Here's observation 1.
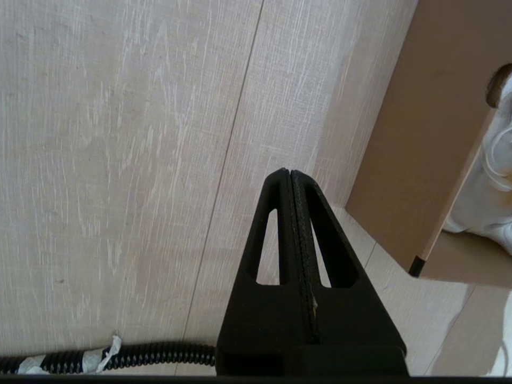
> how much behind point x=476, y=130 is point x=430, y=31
47 mm farther.
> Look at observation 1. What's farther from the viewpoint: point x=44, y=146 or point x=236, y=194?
Point x=236, y=194 is deeper.
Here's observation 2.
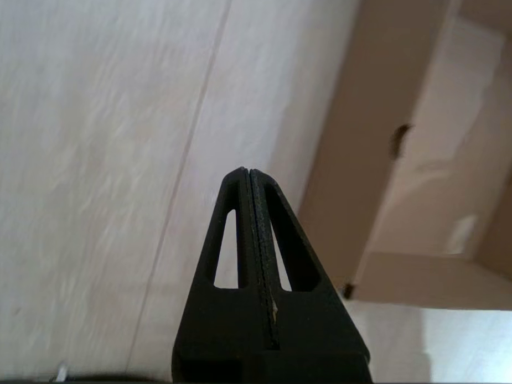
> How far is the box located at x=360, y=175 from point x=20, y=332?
Around 351 mm, point to point.
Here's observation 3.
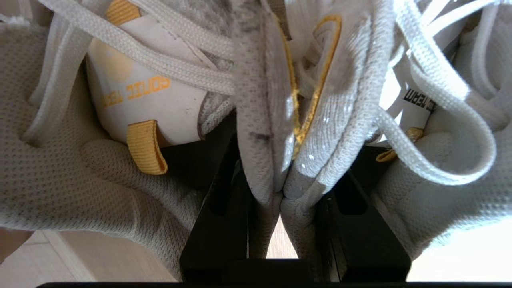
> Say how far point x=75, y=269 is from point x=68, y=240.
About 44 mm.
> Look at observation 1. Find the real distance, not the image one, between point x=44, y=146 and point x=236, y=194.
I'd say 153 mm.
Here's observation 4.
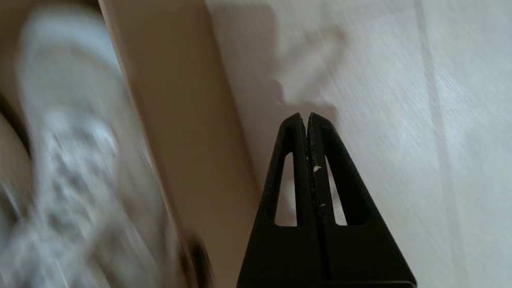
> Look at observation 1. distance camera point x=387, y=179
That's 292 mm.
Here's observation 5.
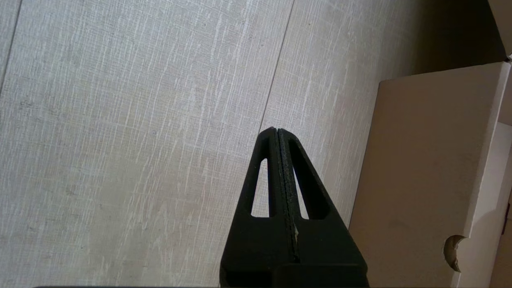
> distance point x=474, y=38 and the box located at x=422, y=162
It's about 256 mm.
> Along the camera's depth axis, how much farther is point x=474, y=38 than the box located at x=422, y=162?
Something like 127 mm.
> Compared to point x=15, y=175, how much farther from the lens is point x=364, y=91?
Looks like 122 mm.
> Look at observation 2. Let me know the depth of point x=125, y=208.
Roughly 328 mm.
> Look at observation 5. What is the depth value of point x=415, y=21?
Roughly 332 mm.
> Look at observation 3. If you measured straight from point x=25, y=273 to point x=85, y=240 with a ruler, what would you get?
My estimate is 89 mm.
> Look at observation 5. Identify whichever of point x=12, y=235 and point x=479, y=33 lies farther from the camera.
Point x=479, y=33, by depth.
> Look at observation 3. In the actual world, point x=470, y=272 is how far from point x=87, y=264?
I'd say 394 mm.
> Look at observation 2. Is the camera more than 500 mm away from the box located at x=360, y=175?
No
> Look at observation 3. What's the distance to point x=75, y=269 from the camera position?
Its depth is about 280 mm.
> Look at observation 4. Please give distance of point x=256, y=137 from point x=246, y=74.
I get 48 mm.
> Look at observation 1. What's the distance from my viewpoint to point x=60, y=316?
It's about 310 mm away.
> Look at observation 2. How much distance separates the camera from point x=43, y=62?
274 mm or so.
